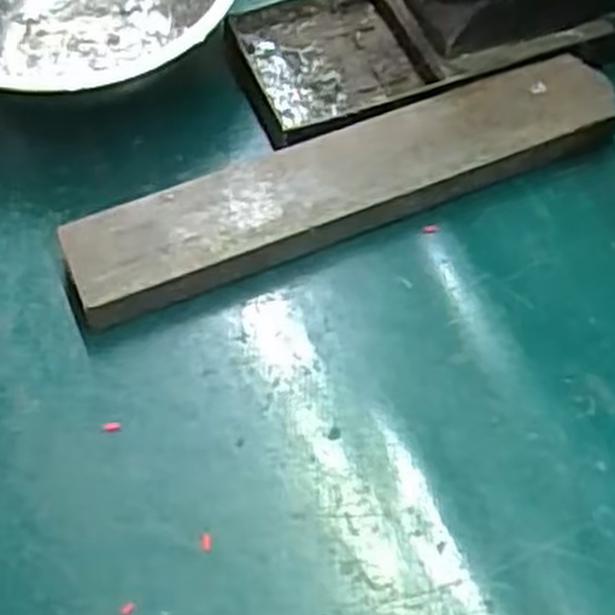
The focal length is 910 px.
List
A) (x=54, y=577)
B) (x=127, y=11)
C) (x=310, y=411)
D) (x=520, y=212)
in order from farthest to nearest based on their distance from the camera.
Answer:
(x=127, y=11) → (x=520, y=212) → (x=310, y=411) → (x=54, y=577)

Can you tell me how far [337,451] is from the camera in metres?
0.277

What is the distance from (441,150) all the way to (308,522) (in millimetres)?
136

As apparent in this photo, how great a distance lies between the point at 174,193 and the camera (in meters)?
0.304

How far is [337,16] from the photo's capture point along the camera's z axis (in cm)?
36.9

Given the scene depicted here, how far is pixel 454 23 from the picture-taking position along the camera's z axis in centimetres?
33.1

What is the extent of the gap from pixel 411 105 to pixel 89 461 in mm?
166

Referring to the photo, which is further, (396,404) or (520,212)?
(520,212)

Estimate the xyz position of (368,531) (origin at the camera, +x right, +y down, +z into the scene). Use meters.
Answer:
(0.017, 0.064, 0.264)

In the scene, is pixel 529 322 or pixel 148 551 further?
pixel 529 322

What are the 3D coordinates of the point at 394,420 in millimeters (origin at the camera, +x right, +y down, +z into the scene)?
(27, 34, 282)

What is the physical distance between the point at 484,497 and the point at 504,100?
0.144m

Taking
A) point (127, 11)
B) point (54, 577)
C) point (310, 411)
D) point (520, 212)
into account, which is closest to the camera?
point (54, 577)

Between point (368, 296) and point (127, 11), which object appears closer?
point (368, 296)

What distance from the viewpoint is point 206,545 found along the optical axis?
0.854 ft

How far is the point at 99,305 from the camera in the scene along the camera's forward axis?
28.6 cm

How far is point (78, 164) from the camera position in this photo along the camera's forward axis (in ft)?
1.082

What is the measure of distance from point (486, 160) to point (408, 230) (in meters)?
0.036

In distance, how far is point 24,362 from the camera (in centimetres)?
28.9

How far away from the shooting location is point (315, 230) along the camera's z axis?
0.991 ft

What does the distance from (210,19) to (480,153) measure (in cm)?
10.6

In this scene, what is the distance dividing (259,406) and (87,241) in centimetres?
7.9

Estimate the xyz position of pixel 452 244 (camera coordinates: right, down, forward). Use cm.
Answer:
(5.0, -2.2, 31.7)
